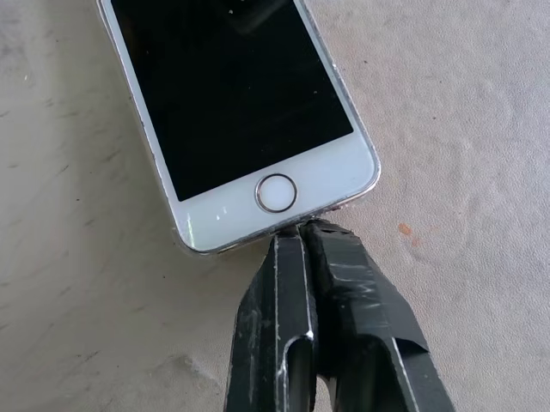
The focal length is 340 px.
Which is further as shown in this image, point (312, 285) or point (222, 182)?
point (222, 182)

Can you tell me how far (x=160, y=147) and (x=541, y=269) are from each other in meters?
0.118

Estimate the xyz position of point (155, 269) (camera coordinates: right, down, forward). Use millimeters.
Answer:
(-35, 20, 104)

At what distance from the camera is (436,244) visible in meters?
0.103

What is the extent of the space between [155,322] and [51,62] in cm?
9.4

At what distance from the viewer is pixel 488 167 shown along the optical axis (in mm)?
105

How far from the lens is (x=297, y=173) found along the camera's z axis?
94 millimetres

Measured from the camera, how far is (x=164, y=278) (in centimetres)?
10.3

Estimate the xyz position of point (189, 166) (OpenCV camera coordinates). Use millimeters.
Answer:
(-23, -11, 94)

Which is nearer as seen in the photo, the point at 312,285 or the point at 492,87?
the point at 312,285

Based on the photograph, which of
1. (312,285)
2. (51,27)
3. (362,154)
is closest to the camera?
(312,285)

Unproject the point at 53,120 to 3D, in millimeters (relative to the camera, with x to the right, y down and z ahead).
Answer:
(-72, -28, 112)

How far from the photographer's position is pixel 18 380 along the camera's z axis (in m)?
0.103

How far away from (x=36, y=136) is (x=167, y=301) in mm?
70

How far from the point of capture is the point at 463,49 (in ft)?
0.360

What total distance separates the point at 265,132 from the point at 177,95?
0.028 metres

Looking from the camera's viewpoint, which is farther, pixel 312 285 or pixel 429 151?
pixel 429 151

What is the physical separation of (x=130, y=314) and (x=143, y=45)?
0.267 ft

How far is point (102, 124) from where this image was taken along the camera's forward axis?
11.1 cm

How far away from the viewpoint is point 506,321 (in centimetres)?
10.0

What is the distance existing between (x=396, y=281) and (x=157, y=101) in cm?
8.8

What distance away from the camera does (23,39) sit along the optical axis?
115mm

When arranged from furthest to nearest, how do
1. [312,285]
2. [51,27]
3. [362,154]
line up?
[51,27] > [362,154] > [312,285]
